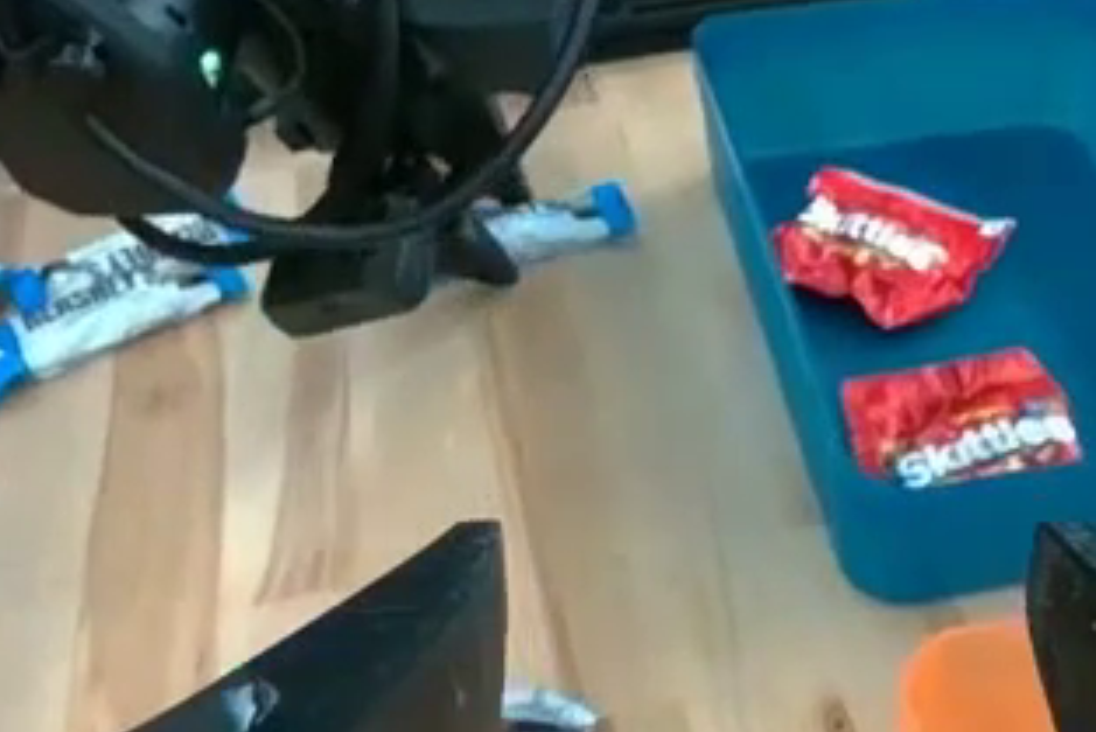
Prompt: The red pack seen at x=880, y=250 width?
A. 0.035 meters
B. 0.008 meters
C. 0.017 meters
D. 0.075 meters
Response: D. 0.075 meters

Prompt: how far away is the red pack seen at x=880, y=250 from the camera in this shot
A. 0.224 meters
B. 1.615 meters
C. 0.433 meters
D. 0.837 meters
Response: C. 0.433 meters

